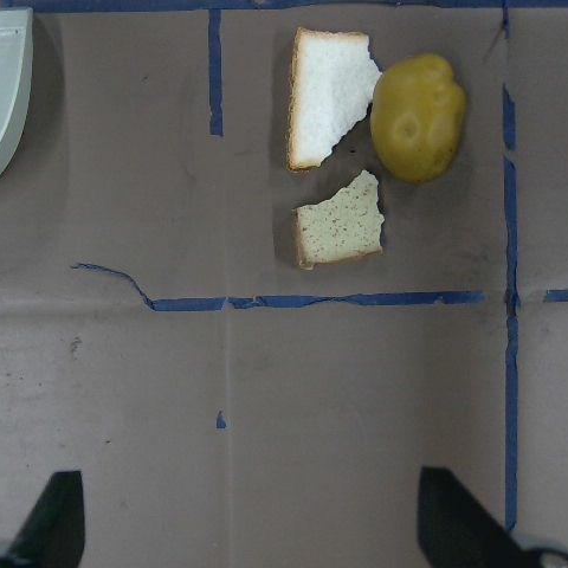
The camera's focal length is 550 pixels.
the bread seen at (333, 73) forward offset from fingertips along the tool axis (mm) = 285
the bread seen at (333, 73) lateral side relative to the gripper = right
